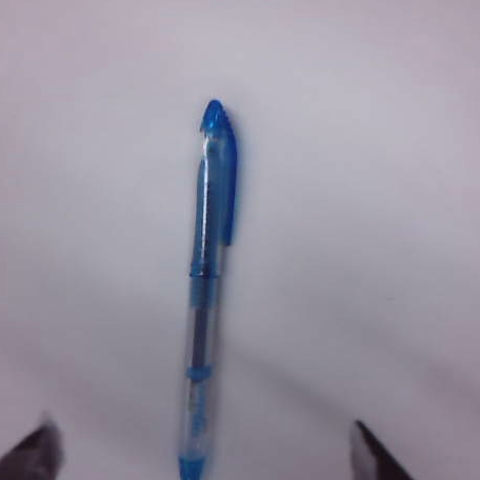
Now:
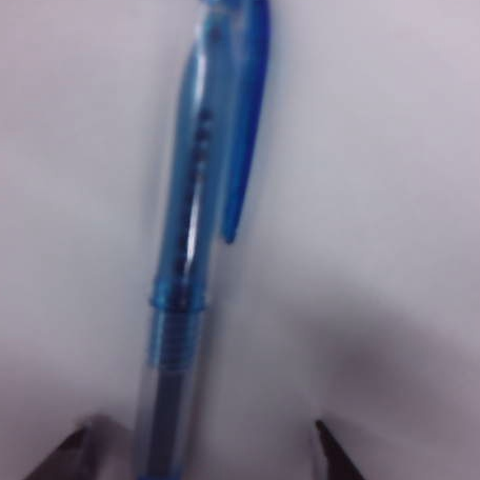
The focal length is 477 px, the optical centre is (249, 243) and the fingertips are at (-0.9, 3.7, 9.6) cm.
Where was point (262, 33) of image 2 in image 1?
[233, 148]
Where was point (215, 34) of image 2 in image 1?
[212, 150]
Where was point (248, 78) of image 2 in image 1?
[228, 168]
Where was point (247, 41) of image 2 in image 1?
[226, 152]
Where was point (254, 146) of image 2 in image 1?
[234, 199]
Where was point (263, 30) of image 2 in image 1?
[234, 147]
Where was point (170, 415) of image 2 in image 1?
[201, 336]
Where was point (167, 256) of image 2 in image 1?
[195, 251]
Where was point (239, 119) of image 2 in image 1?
[227, 187]
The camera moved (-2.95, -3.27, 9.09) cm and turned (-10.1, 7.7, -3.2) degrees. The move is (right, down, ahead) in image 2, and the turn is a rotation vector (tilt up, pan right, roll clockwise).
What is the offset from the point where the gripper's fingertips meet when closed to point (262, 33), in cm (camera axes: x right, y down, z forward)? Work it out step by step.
Same point in image 1: (233, 148)
Lens distortion: small
With the camera's turn undone = (233, 148) rotated by (10.1, -7.7, 3.2) degrees = (174, 52)
Disparity in x = 174 - 262 = -88 px
Pixels from centre = 174 - 249 = -75 px
Depth = (focal length * move right - pixels from centre * move ahead) / disparity = (477 * (-2.95) - (-75) * 9.09) / (-88) = (-1407.15 - (-681.75)) / (-88) = -725.4 / (-88) = 8.2 cm
Right of the camera = (x - centre x) * depth / focal length = (262 - 249) * 8.2 / 477 = 0.2 cm
Down from the camera = (y - centre y) * depth / focal length = (33 - 243) * 8.2 / 477 = -3.6 cm
From the fingertips = (right, down, depth) - fingertips = (0.2, -3.6, 8.2) - (-0.9, 3.7, 9.6) = (1.1, -7.3, -1.4) cm
Would closing now pinch that exact spot? no
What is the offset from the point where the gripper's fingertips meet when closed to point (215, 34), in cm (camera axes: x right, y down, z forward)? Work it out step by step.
Same point in image 1: (212, 150)
Lens distortion: small
With the camera's turn undone = (212, 150) rotated by (10.1, -7.7, 3.2) degrees = (151, 52)
Disparity in x = 151 - 215 = -64 px
Pixels from centre = 151 - 249 = -98 px
Depth = (focal length * move right - pixels from centre * move ahead) / disparity = (477 * (-2.95) - (-98) * 9.09) / (-64) = (-1407.15 - (-890.82)) / (-64) = -516.33 / (-64) = 8.1 cm
Right of the camera = (x - centre x) * depth / focal length = (215 - 249) * 8.1 / 477 = -0.6 cm
Down from the camera = (y - centre y) * depth / focal length = (34 - 243) * 8.1 / 477 = -3.5 cm
From the fingertips = (right, down, depth) - fingertips = (-0.6, -3.5, 8.1) - (-0.9, 3.7, 9.6) = (0.3, -7.2, -1.5) cm
Would closing now pinch that exact spot? no
